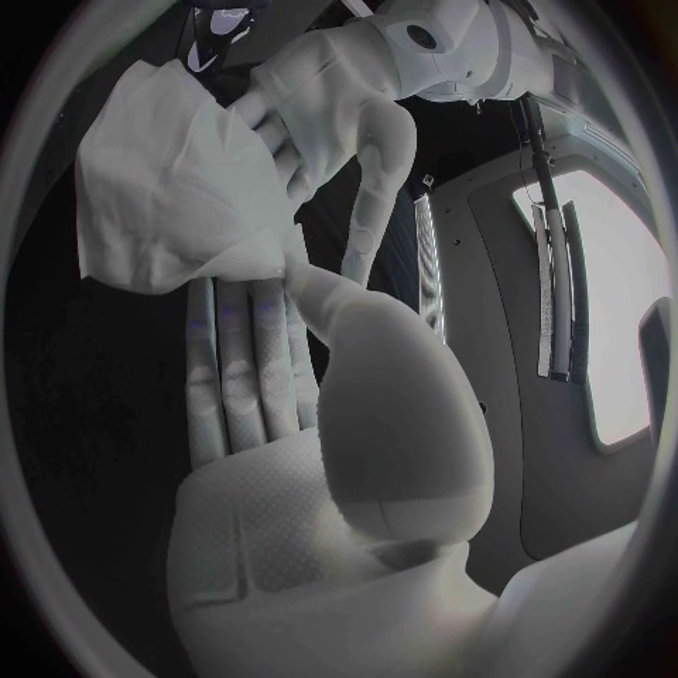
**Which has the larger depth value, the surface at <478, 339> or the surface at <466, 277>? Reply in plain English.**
It would be the surface at <466, 277>.

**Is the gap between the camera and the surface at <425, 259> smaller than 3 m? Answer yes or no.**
Yes.

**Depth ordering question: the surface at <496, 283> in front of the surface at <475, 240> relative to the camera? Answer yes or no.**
Yes.

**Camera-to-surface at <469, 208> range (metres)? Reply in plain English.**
1.56 m or so.

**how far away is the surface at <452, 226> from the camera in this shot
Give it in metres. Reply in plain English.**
1.66 m or so.

